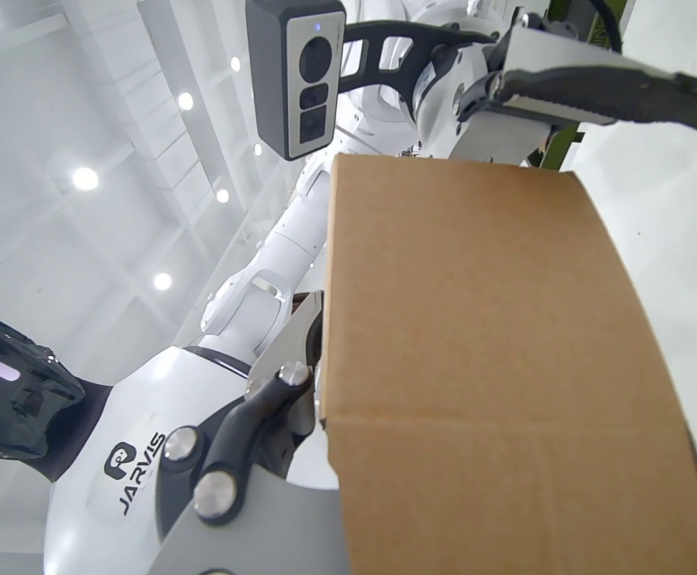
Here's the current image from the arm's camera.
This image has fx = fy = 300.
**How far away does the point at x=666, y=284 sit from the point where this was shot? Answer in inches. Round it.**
11

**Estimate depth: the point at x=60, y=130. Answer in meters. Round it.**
2.78

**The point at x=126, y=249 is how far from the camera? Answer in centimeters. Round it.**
362

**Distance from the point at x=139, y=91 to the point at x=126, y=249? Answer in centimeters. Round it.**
185

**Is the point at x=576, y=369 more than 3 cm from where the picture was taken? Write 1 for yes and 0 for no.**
1

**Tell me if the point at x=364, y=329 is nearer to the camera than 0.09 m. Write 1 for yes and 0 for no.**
1

